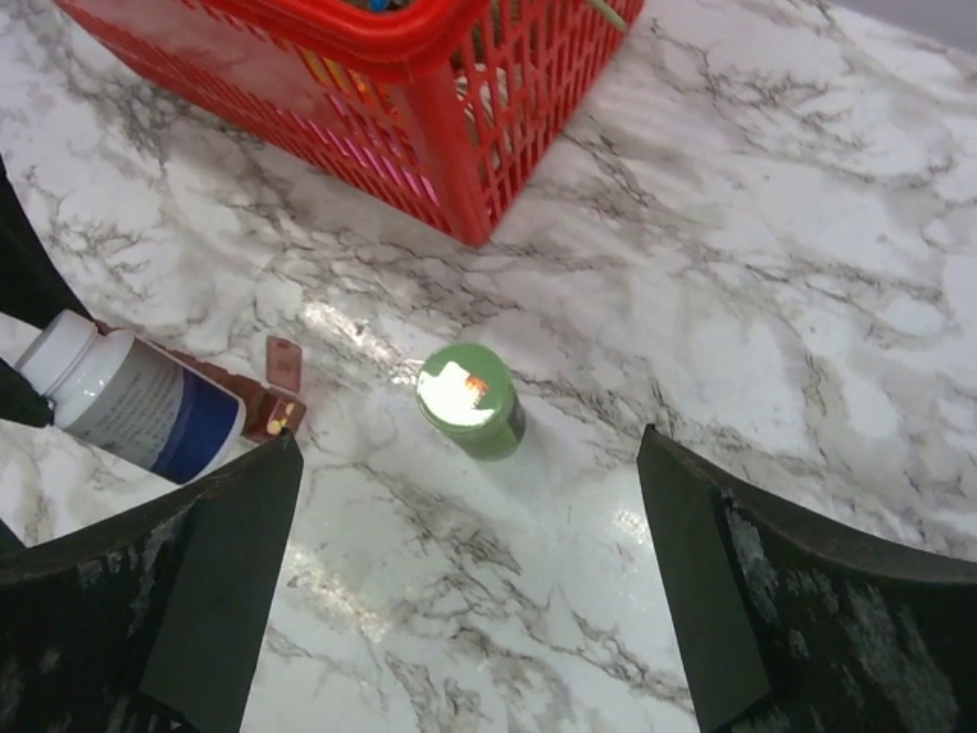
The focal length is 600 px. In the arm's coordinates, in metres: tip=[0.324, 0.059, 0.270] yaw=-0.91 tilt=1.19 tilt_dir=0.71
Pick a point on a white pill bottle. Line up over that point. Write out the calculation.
White pill bottle: pixel (130, 400)
Where the gripper would land: (538, 521)
Offset right in the picture ≈ -0.159 m
Offset up in the picture ≈ 0.040 m
Picture right, in the arm's axes = (cos(yaw), sin(yaw)) = (cos(-0.91), sin(-0.91)) = (0.614, -0.790)
Picture up, in the arm's axes = (-sin(yaw), cos(yaw)) = (0.790, 0.614)
Move = offset right · picture right + offset up · picture up = -0.159 · (0.614, -0.790) + 0.040 · (0.790, 0.614) = (-0.066, 0.150) m
Goal = tip + move = (0.324, 0.059) + (-0.066, 0.150) = (0.258, 0.209) m
Length of the move = √((-0.066)² + 0.150²) = 0.164 m
Lined up before moving (within 0.02 m)? 0.164 ≥ 0.02, so no
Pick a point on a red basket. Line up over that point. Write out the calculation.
Red basket: pixel (429, 106)
Where the gripper would land: (538, 521)
Offset right in the picture ≈ -0.030 m
Offset up in the picture ≈ 0.169 m
Picture right, in the arm's axes = (cos(yaw), sin(yaw)) = (cos(-0.91), sin(-0.91)) = (0.614, -0.790)
Picture up, in the arm's axes = (-sin(yaw), cos(yaw)) = (0.790, 0.614)
Move = offset right · picture right + offset up · picture up = -0.030 · (0.614, -0.790) + 0.169 · (0.790, 0.614) = (0.115, 0.127) m
Goal = tip + move = (0.324, 0.059) + (0.115, 0.127) = (0.439, 0.186) m
Length of the move = √(0.115² + 0.127²) = 0.171 m
Lined up before moving (within 0.02 m)? 0.171 ≥ 0.02, so no
